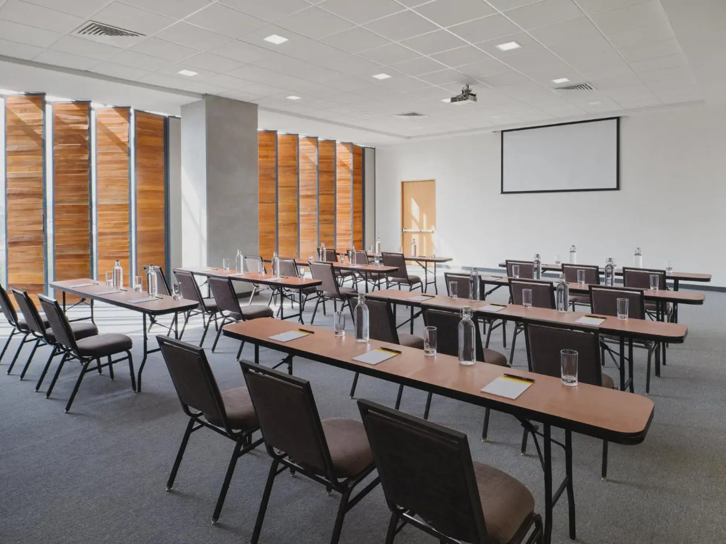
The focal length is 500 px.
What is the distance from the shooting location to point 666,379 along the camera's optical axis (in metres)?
4.22

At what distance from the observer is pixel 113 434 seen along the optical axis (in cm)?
323

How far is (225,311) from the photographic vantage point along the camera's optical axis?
5134 mm

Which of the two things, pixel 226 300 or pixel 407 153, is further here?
pixel 407 153

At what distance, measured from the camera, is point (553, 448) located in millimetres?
2851

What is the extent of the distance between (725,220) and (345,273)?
677 cm

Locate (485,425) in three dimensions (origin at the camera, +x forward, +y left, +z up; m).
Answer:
(3.08, -0.76, -0.94)

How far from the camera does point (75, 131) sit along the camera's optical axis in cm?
783

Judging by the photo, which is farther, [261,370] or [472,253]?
[472,253]

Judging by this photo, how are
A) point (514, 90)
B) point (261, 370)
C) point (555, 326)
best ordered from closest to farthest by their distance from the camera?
point (261, 370) → point (555, 326) → point (514, 90)

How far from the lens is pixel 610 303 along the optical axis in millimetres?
4038

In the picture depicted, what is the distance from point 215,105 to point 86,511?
6.99m

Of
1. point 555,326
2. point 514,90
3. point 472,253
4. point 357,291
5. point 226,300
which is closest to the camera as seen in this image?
point 555,326

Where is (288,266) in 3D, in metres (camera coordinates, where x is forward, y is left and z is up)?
(6.68, 0.98, 0.08)

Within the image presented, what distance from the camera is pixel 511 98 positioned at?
8.22 metres

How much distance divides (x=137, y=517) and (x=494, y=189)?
34.9 feet

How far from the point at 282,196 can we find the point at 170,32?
19.2ft

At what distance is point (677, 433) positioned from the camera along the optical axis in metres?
3.16

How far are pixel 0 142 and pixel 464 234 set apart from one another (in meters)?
9.18

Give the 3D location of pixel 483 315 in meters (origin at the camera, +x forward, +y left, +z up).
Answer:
(3.77, -0.91, -0.33)

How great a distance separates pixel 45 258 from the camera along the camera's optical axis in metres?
7.53

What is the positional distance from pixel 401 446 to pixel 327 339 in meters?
1.37

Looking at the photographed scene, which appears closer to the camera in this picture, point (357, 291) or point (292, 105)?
point (357, 291)
